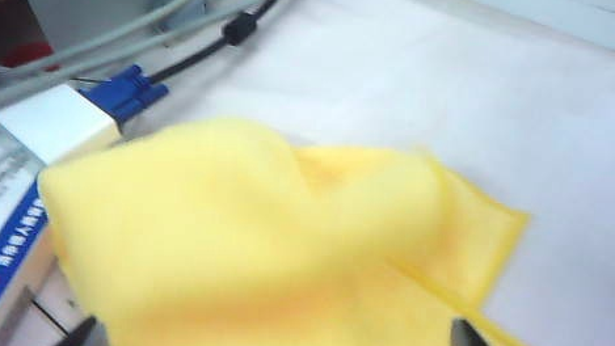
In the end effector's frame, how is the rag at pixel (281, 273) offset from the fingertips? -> 12 mm to the left, 99 mm down and 106 mm forward
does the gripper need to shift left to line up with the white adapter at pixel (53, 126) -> Yes
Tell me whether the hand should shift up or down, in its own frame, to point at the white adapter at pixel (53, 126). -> Down
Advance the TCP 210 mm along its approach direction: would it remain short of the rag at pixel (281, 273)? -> No
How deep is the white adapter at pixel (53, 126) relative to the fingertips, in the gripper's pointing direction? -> 194 mm
